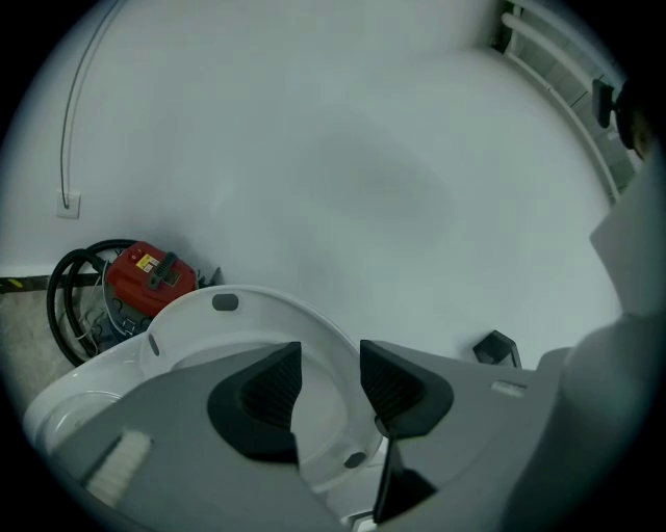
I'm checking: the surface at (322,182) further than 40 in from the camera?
No.
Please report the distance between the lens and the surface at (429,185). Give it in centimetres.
About 40.6 cm.
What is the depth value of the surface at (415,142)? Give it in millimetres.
About 408 mm.
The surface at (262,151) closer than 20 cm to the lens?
No.
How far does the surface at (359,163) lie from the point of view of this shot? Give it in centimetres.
About 45.8 cm.
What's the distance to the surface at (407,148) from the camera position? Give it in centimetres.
About 41.7 cm.
